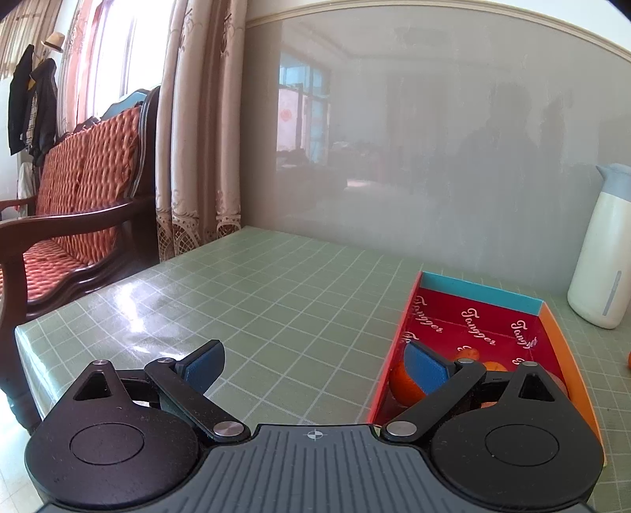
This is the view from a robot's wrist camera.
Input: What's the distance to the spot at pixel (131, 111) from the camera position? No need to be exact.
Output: 645 millimetres.
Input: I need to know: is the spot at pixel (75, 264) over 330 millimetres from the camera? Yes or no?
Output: Yes.
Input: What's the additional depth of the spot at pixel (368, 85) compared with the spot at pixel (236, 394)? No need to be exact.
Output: 271 millimetres.
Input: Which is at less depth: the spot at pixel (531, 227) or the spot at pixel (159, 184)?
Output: The spot at pixel (531, 227).
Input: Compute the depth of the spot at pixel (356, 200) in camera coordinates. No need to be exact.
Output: 580 millimetres.
